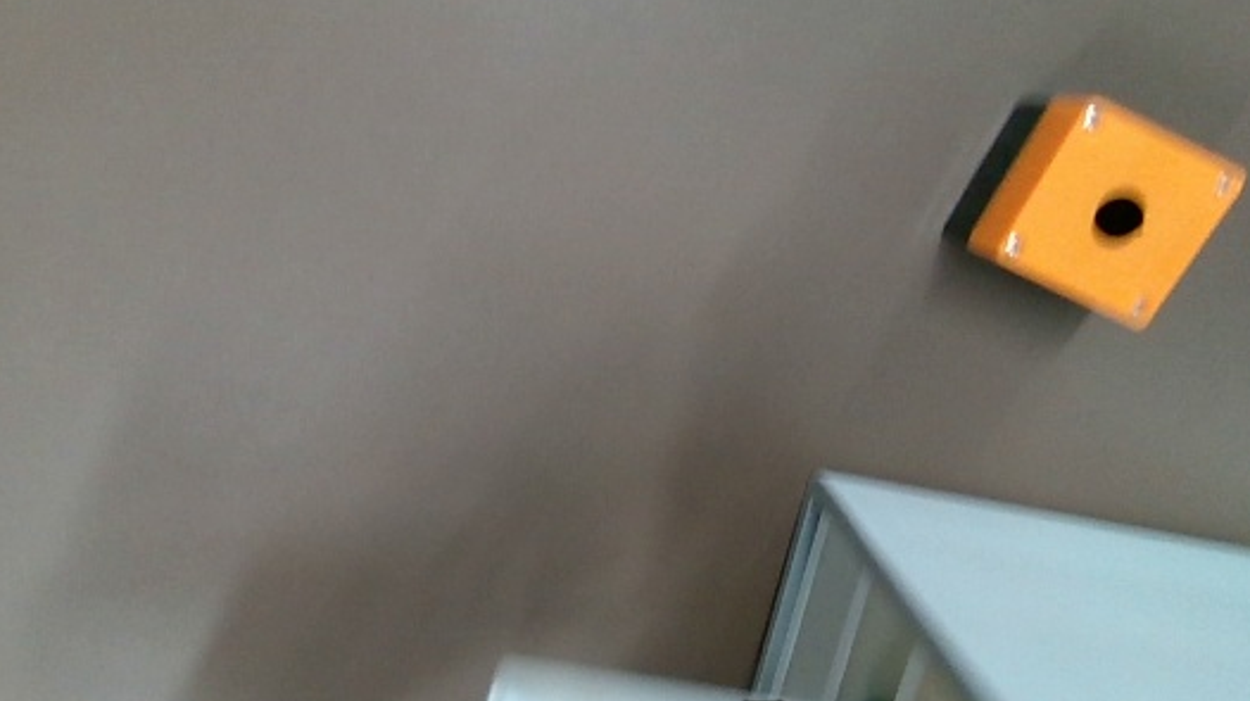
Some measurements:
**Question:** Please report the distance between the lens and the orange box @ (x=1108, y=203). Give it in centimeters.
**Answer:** 39.3 cm.

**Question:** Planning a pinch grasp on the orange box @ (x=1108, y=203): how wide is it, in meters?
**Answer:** roughly 0.097 m

